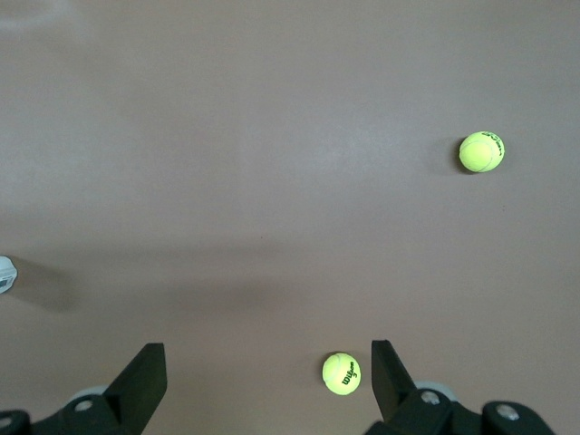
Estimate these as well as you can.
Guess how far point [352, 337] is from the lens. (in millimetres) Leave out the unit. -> 652
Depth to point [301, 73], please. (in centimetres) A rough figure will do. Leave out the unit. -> 61
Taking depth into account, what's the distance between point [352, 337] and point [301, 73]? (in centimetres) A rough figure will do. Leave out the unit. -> 49
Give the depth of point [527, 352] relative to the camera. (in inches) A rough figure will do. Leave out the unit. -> 25
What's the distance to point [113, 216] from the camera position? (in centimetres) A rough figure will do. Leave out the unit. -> 65
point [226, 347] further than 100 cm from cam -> No.
